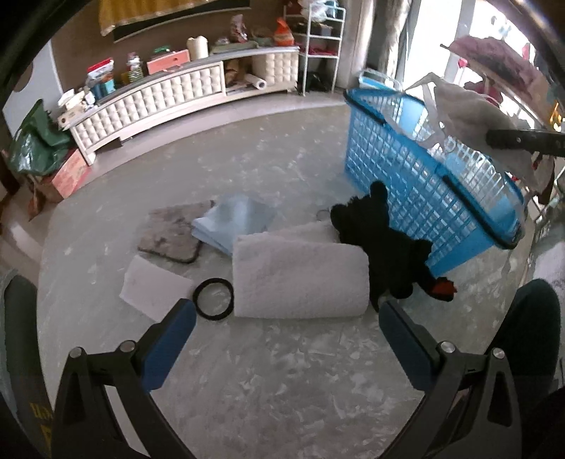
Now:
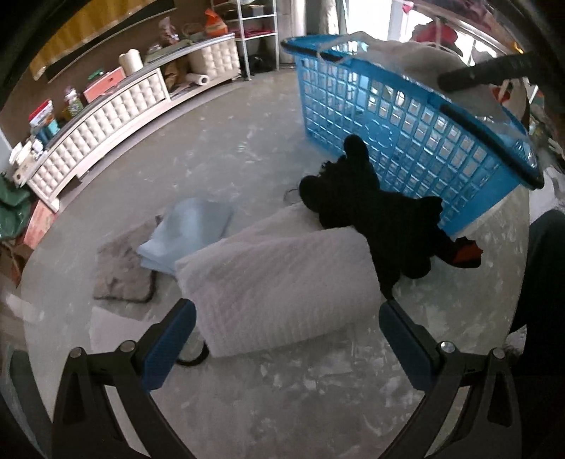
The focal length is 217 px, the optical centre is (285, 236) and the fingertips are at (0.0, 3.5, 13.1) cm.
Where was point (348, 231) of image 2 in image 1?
[357, 249]
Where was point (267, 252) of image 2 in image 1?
[297, 248]
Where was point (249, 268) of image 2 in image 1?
[283, 255]
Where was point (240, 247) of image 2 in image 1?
[279, 240]
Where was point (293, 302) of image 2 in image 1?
[306, 288]
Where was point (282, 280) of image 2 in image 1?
[303, 269]
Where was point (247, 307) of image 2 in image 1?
[275, 281]
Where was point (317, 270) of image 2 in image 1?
[328, 269]
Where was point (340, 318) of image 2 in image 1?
[336, 308]
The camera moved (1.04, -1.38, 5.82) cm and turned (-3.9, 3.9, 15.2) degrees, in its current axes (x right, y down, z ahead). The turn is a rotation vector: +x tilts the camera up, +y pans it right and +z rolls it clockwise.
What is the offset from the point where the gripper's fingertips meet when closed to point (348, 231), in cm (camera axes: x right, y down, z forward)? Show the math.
In image 1: (357, 249)
Lens distortion: small
Corrected for the turn = (357, 249) rotated by (3.9, -3.9, -15.2) degrees = (340, 217)
Disparity in y = 217 - 231 = -14 px
Pixels from centre = 217 - 236 = -19 px
Depth = (focal length * move down - pixels from centre * move ahead) / disparity = (217 * (-1.38) - (-19) * 5.82) / (-14) = (-299.46 - (-110.58)) / (-14) = -188.88 / (-14) = 13.5 cm
Right of the camera = (x - centre x) * depth / focal length = (348 - 285) * 13.5 / 217 = 3.9 cm
Down from the camera = (y - centre y) * depth / focal length = (231 - 236) * 13.5 / 217 = -0.3 cm
From the fingertips = (right, down, depth) - fingertips = (3.9, -0.3, 13.5) - (0.0, 3.5, 13.1) = (3.9, -3.8, 0.4) cm
Between the fingers? no
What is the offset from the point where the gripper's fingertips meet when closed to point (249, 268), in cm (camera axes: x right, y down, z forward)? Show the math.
In image 1: (283, 255)
Lens distortion: small
Corrected for the turn = (283, 255) rotated by (3.9, -3.9, -15.2) degrees = (272, 242)
Disparity in y = 242 - 268 = -26 px
Pixels from centre = 242 - 236 = 6 px
Depth = (focal length * move down - pixels from centre * move ahead) / disparity = (217 * (-1.38) - 6 * 5.82) / (-26) = (-299.46 - 34.92) / (-26) = -334.38 / (-26) = 12.9 cm
Right of the camera = (x - centre x) * depth / focal length = (249 - 285) * 12.9 / 217 = -2.1 cm
Down from the camera = (y - centre y) * depth / focal length = (268 - 236) * 12.9 / 217 = 1.9 cm
From the fingertips = (right, down, depth) - fingertips = (-2.1, 1.9, 12.9) - (0.0, 3.5, 13.1) = (-2.1, -1.6, -0.2) cm
Between the fingers? maybe
